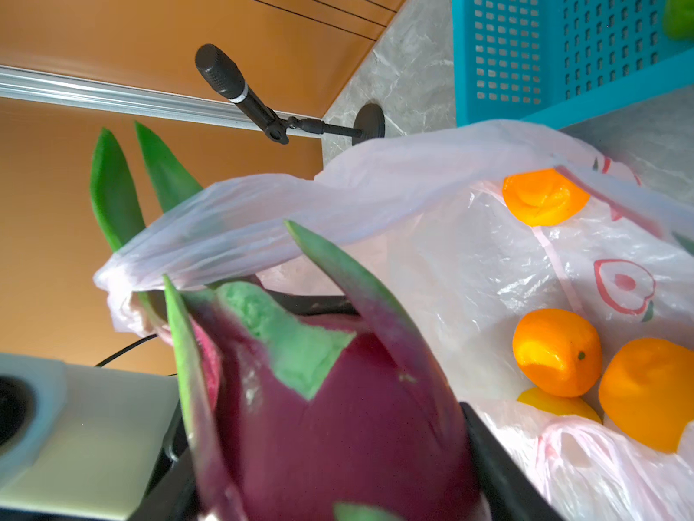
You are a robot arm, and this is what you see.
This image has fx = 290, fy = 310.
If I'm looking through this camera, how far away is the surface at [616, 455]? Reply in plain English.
192 mm, roughly.
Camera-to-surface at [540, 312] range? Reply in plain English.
I'd estimate 289 mm.
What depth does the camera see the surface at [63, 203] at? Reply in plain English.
Around 642 mm.
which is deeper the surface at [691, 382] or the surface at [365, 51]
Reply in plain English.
That would be the surface at [365, 51].
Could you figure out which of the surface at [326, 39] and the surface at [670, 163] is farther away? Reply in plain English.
The surface at [326, 39] is deeper.
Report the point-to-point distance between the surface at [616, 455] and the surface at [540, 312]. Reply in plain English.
~121 mm
